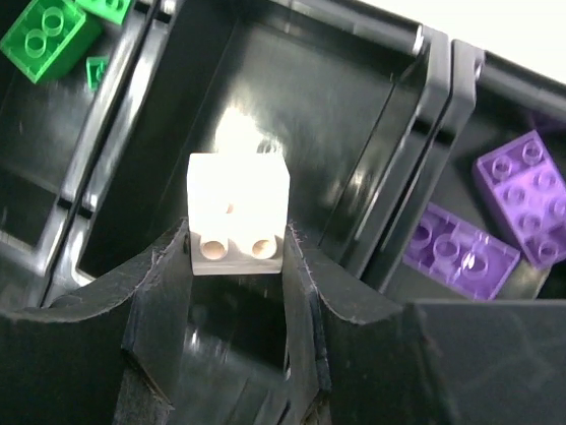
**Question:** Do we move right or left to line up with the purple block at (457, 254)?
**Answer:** right

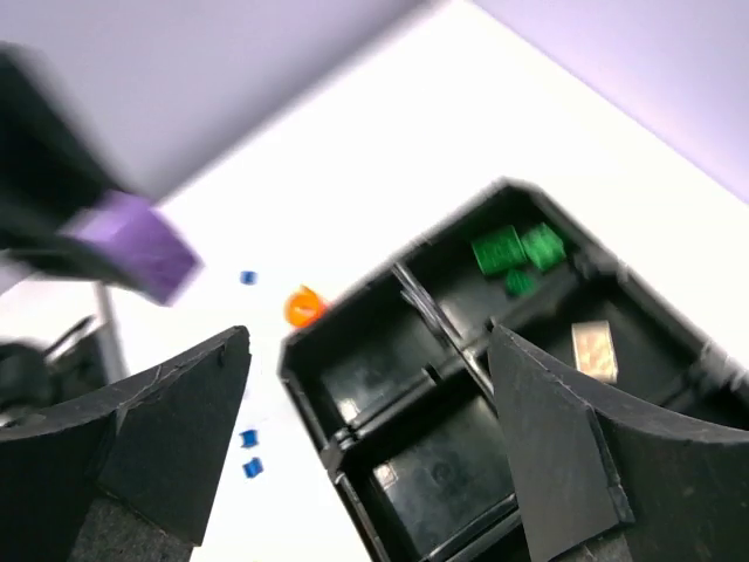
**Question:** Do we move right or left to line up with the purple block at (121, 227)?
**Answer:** left

